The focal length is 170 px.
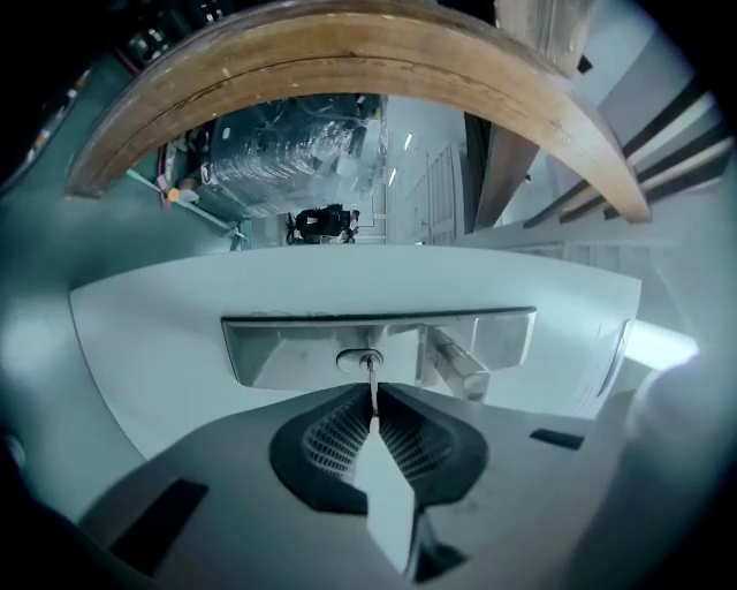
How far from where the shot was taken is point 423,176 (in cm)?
275.3

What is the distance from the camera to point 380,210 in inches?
182.21

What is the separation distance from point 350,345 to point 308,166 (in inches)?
31.87

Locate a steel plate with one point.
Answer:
(276,347)

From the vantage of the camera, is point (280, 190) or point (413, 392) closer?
point (413, 392)

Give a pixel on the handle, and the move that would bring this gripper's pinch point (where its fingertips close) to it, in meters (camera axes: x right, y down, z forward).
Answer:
(455, 361), offset (0.060, 0.000, 0.017)

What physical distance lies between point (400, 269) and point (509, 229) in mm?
1923

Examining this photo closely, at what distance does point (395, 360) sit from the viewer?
0.477 feet

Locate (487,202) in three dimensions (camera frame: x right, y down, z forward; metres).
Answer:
(0.844, -0.672, 1.027)

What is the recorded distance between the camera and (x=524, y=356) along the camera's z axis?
167 millimetres

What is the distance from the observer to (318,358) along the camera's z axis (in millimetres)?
139

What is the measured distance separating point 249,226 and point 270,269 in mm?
1645

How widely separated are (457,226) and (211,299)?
2.615 m

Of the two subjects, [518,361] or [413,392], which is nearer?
[413,392]

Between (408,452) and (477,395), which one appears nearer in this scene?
(408,452)

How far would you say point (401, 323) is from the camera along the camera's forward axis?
0.138 metres

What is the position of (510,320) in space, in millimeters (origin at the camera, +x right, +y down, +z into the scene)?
(145, 27, 151)

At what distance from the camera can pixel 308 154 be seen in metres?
0.581

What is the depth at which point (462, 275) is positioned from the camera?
142mm

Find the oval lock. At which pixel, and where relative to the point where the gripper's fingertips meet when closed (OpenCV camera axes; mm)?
[357,358], offset (-19, 0, 31)
